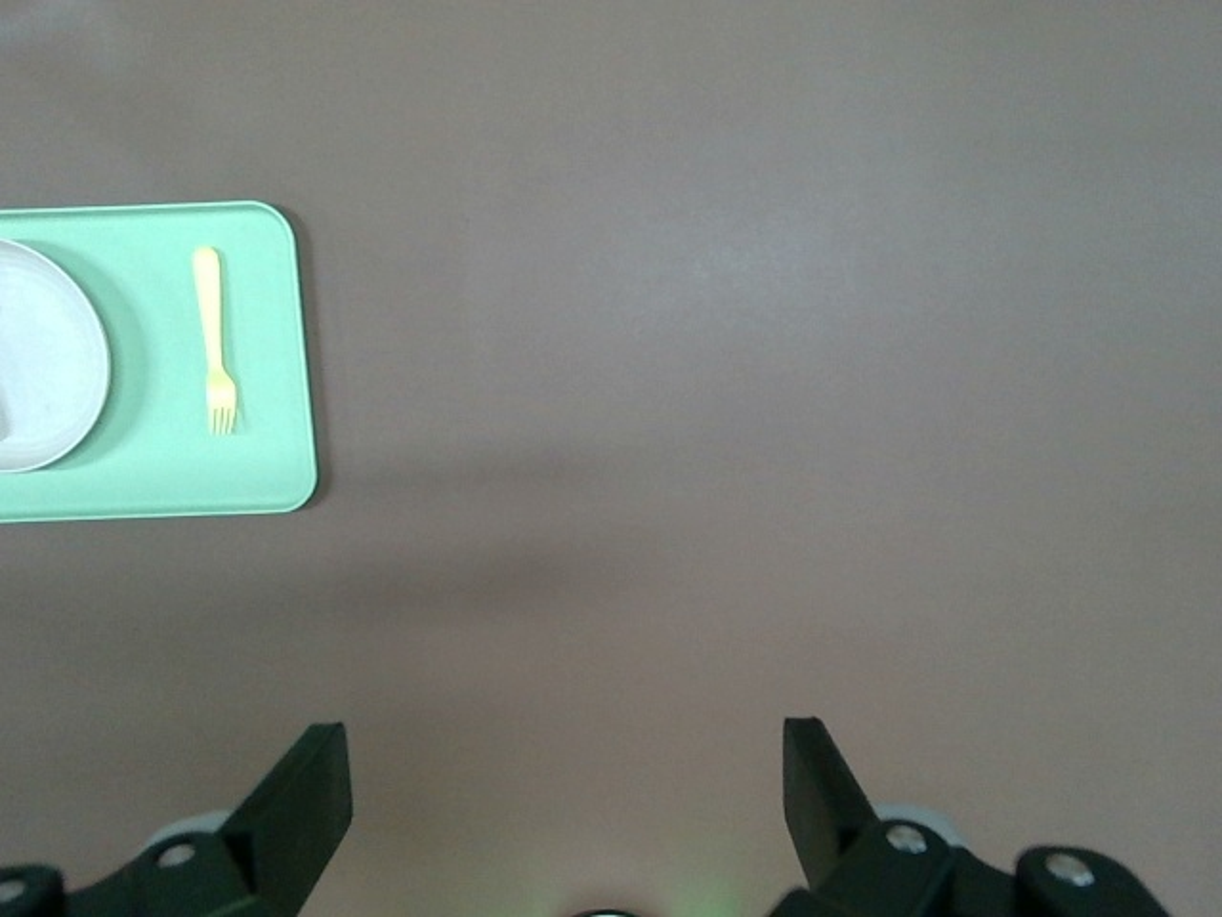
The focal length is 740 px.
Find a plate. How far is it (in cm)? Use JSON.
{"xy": [48, 383], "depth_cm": 64.1}
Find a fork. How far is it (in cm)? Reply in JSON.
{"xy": [214, 339], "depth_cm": 63.4}
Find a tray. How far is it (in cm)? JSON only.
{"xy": [270, 383], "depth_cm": 64.1}
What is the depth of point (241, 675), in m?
0.687
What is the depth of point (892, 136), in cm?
60.6
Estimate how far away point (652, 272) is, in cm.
62.6
